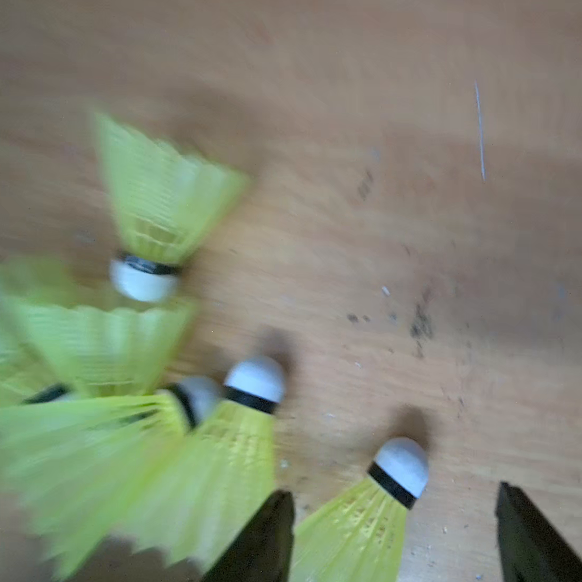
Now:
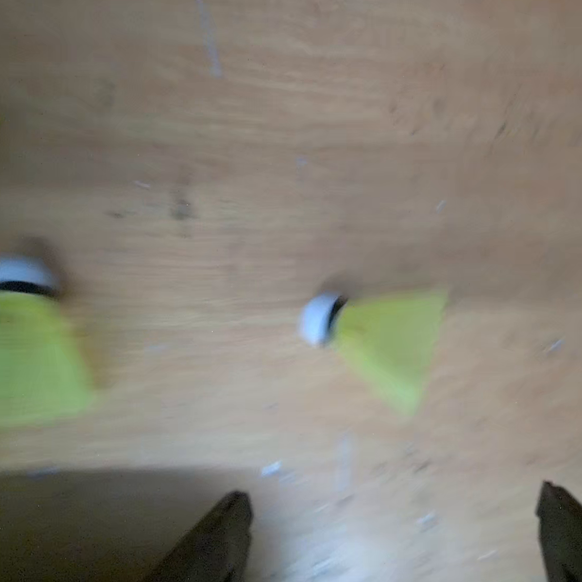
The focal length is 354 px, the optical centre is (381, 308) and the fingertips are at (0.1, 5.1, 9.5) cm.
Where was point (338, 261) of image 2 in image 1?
out of view
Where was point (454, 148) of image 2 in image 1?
out of view
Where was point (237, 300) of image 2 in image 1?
[463, 442]
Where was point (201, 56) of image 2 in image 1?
[469, 154]
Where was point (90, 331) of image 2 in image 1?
[305, 441]
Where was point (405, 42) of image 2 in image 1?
out of view
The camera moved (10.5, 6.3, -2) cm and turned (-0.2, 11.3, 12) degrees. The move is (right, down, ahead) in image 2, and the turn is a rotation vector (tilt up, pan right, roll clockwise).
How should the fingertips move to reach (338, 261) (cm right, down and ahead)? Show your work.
Match in image 1: out of view, so can't triangulate
Estimated depth: about 22.1 cm
Right of the camera = (x - centre x) * depth / focal length = (338 - 381) * 22.1 / 354 = -2.7 cm
Down from the camera = (y - centre y) * depth / focal length = (261 - 308) * 22.1 / 354 = -2.9 cm
Offset = (right, down, depth) - fingertips = (-2.7, -2.9, 22.1) - (0.1, 5.1, 9.5) = (-2.8, -8.0, 12.6) cm
Between the fingers? no
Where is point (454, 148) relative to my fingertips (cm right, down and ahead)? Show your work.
Match in image 1: out of view, so can't triangulate
Estimated depth: about 23.8 cm
Right of the camera: about 4.9 cm
Down from the camera: about -10.0 cm
Offset = (right, down, depth) - fingertips = (4.9, -10.0, 23.8) - (0.1, 5.1, 9.5) = (4.8, -15.1, 14.3) cm
Between the fingers? no
